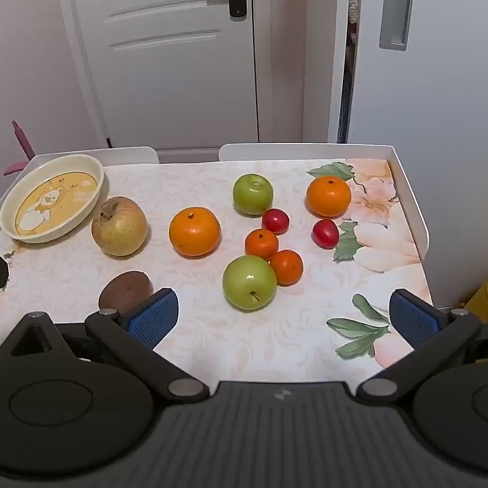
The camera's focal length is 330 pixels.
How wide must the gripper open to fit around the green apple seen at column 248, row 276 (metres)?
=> Maybe 0.05m.
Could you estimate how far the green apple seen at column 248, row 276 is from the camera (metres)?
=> The green apple seen at column 248, row 276 sits about 0.31m away.
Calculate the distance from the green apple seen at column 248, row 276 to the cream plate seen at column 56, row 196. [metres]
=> Somewhere around 0.39m.
